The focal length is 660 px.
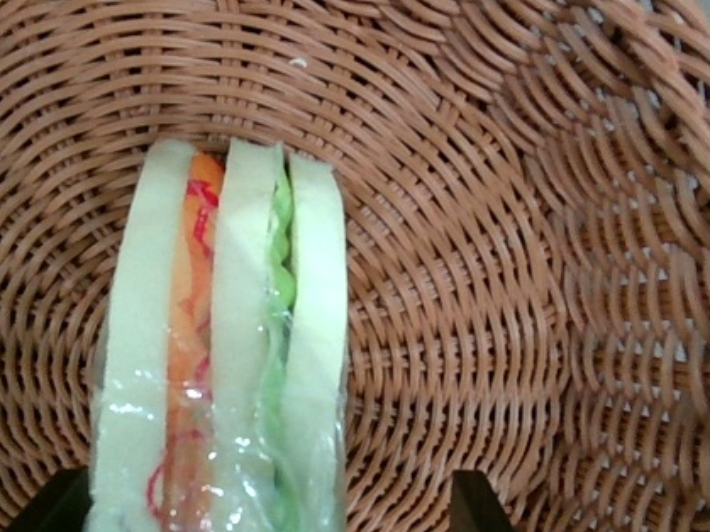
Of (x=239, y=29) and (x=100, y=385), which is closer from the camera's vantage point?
(x=100, y=385)

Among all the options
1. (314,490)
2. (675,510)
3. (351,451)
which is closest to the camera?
(314,490)

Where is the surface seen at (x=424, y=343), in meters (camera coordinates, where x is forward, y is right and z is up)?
(0.188, 0.020, -0.022)

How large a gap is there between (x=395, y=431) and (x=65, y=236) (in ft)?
0.359

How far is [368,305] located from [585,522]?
0.290 feet

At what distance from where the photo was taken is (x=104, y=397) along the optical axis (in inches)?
4.85

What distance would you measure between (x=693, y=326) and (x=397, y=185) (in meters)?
0.081

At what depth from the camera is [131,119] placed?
0.570 ft

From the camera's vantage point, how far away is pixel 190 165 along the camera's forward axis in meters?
0.153

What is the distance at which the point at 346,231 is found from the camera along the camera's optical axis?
0.593ft

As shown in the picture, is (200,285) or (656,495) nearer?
(200,285)

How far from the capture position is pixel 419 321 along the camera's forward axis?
0.187 metres

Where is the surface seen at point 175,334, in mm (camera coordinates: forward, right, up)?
(132, -36, -14)

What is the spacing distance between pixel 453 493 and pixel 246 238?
7.2cm

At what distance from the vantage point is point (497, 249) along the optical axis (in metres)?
0.185

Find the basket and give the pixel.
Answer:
(573, 199)

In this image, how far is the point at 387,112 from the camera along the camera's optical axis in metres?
0.178

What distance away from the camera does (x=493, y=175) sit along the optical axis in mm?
183
